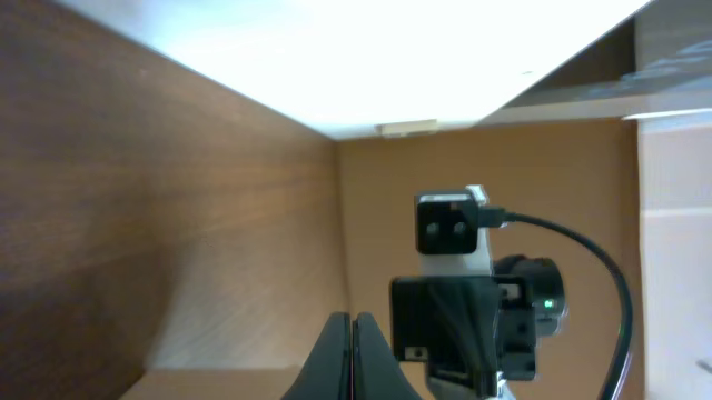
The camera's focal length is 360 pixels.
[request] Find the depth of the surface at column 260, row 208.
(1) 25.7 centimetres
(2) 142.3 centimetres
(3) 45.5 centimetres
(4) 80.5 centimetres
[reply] (3) 45.5 centimetres
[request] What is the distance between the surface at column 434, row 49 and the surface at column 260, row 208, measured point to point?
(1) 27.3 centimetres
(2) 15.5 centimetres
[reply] (1) 27.3 centimetres
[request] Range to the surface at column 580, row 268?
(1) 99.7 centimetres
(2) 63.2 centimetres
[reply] (1) 99.7 centimetres
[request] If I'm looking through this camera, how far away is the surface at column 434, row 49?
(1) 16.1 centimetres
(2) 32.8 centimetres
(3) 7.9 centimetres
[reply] (2) 32.8 centimetres
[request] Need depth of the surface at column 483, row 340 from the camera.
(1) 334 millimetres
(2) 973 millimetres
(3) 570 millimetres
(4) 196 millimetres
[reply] (4) 196 millimetres
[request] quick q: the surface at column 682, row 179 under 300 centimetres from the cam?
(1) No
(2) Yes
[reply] (2) Yes
